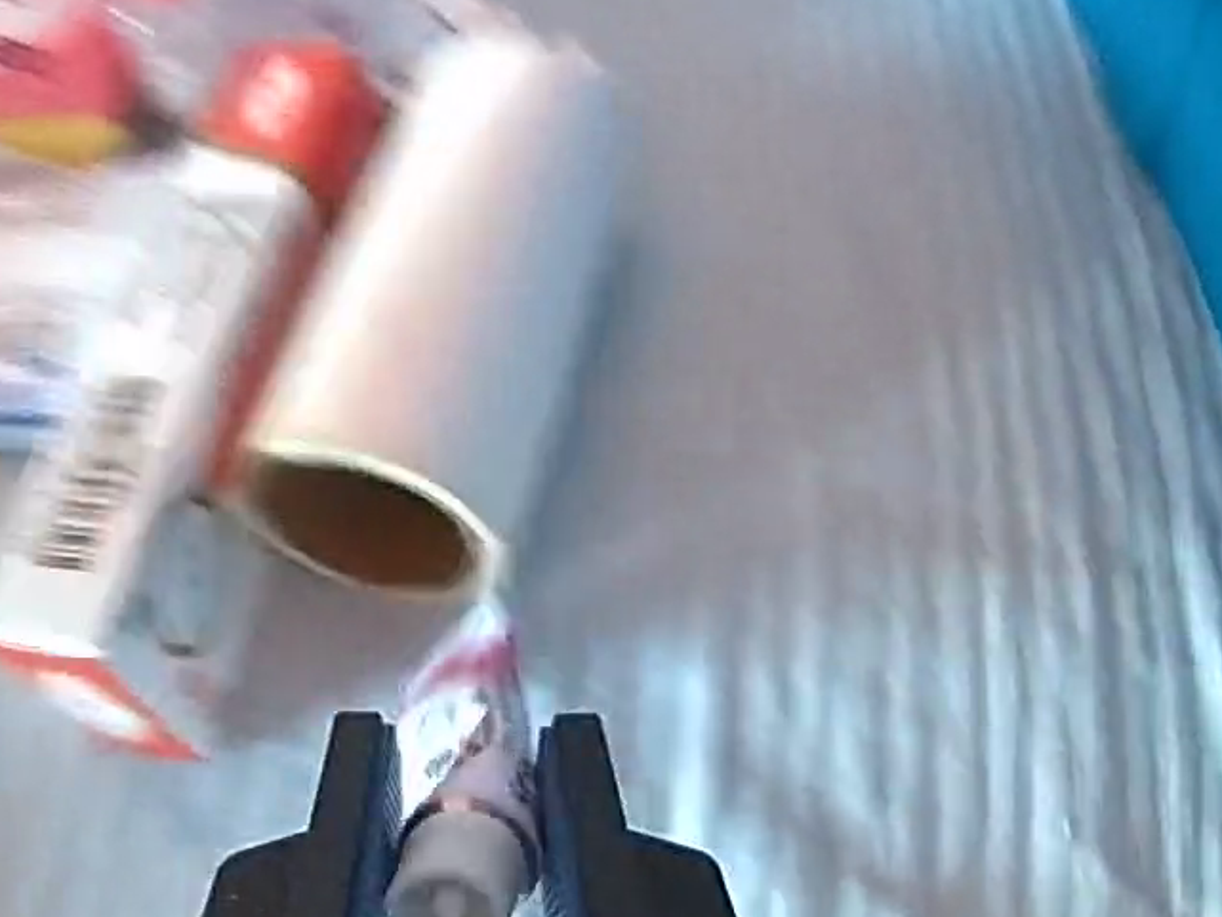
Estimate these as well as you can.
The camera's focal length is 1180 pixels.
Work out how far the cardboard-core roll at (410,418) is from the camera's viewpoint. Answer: 181 mm
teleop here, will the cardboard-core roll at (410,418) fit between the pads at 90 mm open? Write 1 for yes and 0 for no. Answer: 1
